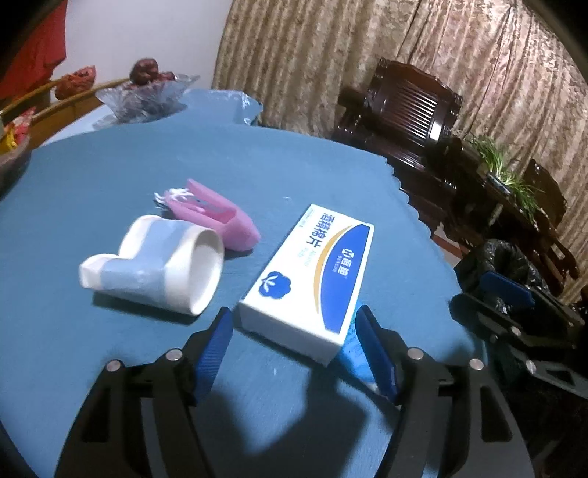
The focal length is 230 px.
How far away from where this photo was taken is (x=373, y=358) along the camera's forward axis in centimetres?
8.4

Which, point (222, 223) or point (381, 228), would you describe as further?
point (381, 228)

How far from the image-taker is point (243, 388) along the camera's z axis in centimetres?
10.5

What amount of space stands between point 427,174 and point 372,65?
110.0 cm

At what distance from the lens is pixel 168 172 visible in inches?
8.73

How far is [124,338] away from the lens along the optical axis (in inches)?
3.99

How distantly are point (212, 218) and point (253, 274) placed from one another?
0.163 ft

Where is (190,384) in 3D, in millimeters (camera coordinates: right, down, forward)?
(-35, 46, 61)

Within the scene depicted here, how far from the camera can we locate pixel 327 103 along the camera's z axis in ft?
5.475

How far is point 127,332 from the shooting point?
0.343 ft

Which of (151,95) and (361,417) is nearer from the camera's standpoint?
(361,417)

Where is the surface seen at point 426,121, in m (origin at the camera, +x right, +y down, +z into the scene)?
(0.979, -0.949, 1.251)

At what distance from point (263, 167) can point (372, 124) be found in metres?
1.526

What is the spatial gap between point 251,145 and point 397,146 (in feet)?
4.413

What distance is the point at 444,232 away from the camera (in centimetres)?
134.3

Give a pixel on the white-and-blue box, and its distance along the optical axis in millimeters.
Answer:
[309,279], 122 millimeters

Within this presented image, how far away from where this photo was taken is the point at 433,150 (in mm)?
1289

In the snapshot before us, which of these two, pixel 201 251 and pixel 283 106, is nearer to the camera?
pixel 201 251
